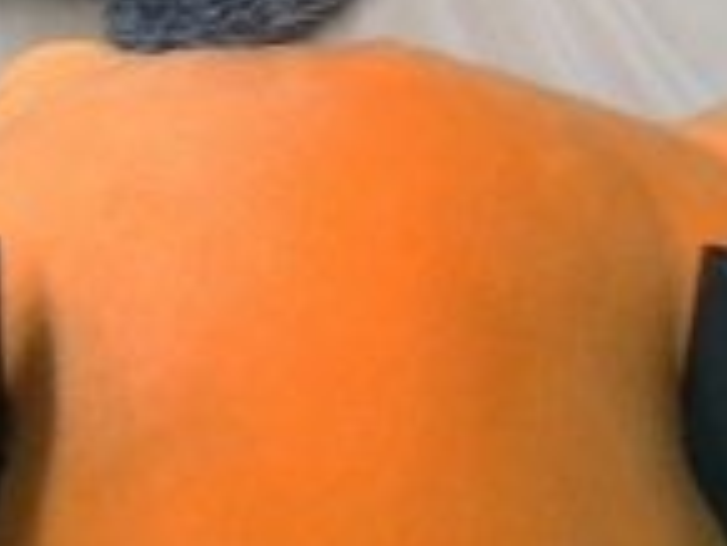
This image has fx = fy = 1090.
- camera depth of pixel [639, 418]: 9 cm
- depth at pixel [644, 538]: 9 cm
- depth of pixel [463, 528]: 8 cm
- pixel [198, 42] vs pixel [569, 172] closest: pixel [569, 172]
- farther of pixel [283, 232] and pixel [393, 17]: pixel [393, 17]
